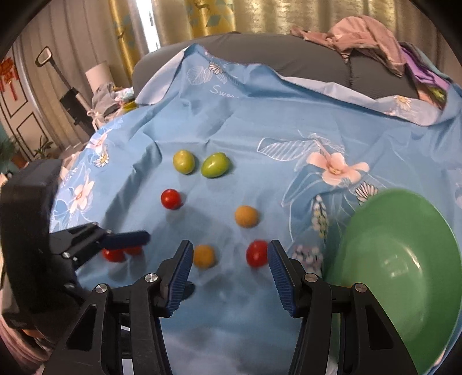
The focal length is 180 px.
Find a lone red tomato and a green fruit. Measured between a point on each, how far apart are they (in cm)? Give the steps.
Lone red tomato: pixel (171, 198), depth ≈ 23.1 cm
Green fruit: pixel (215, 165), depth ≈ 25.3 cm
Difference across the image ≈ 7.5 cm
Depth difference = 25.3 - 23.1 = 2.2 cm
Straight-line distance = √(difference across the image² + depth difference²) = √(7.5² + 2.2²) = 7.8 cm
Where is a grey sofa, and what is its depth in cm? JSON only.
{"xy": [260, 48], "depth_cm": 37.7}
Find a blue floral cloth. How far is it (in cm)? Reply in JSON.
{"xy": [260, 121], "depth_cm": 34.5}
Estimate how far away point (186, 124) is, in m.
0.333
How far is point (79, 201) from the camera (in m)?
0.276
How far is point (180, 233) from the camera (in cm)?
21.9
